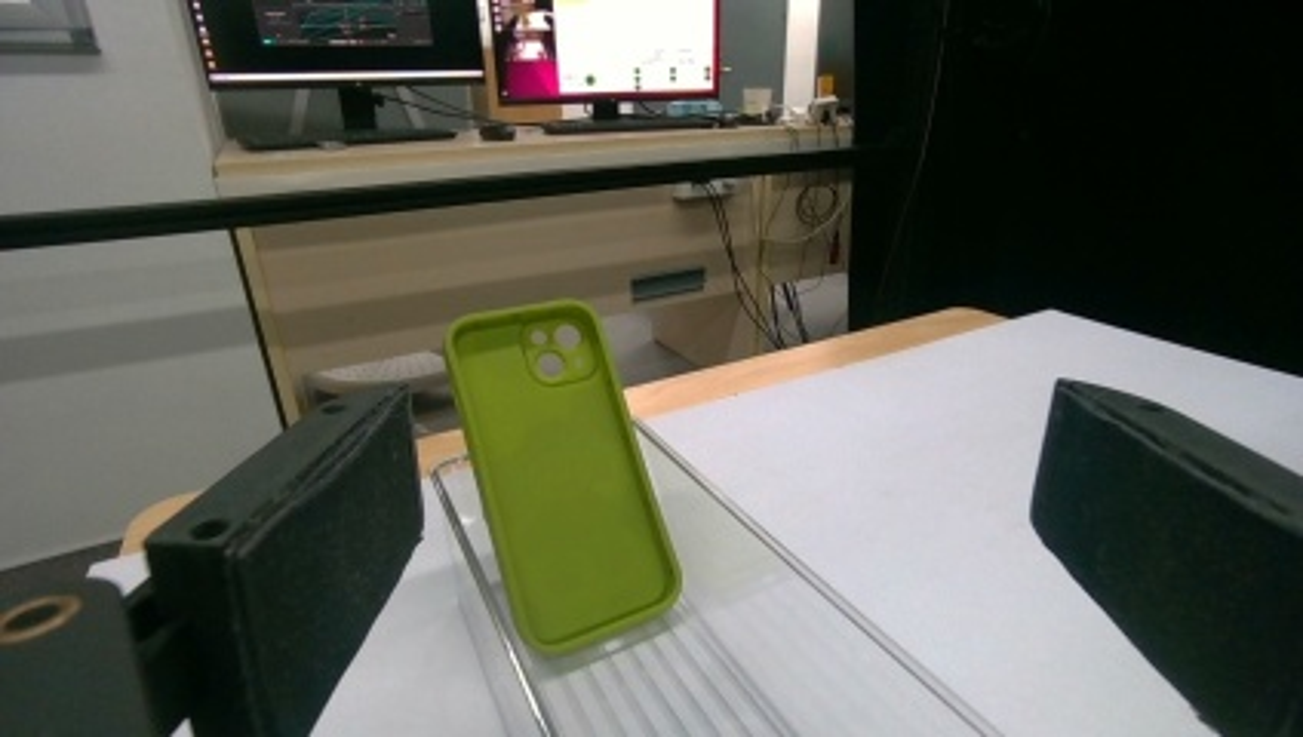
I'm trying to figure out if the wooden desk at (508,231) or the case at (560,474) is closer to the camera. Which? The case
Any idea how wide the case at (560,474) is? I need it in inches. About 3.0 in
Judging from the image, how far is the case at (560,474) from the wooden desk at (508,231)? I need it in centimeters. About 122.4 cm
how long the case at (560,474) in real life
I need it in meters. About 0.155 m
